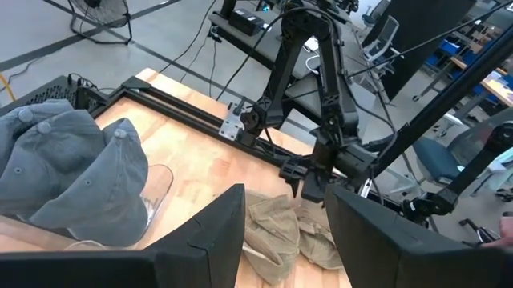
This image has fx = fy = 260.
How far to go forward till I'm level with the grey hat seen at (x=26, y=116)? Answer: around 0.224 metres
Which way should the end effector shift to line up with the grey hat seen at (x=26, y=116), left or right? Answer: left
